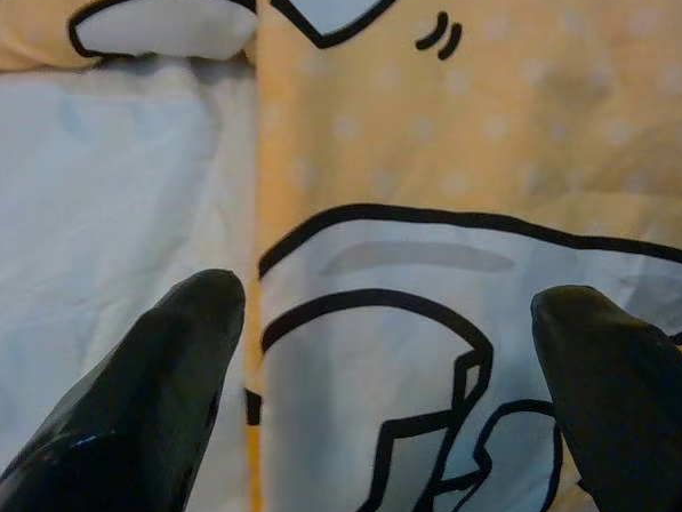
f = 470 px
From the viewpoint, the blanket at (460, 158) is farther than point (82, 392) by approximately 100 mm.
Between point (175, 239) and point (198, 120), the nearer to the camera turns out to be point (175, 239).
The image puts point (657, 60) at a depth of 176 mm.
